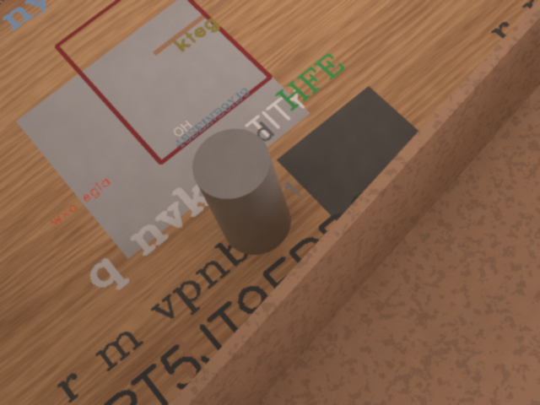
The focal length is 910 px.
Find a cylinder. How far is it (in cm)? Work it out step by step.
Location: (242, 191)
Opposite edges: (210, 208), (276, 175)
Size in the image = √((276 - 210)² + (208 - 175)²) = 74 px
Real size ≈ 3.5 cm
Distance = focal length · real size / size in the image = 910 · 3.5 / 74 = 43.0 cm
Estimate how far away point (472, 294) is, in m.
0.436
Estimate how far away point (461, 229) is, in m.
0.451
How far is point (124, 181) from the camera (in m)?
0.501
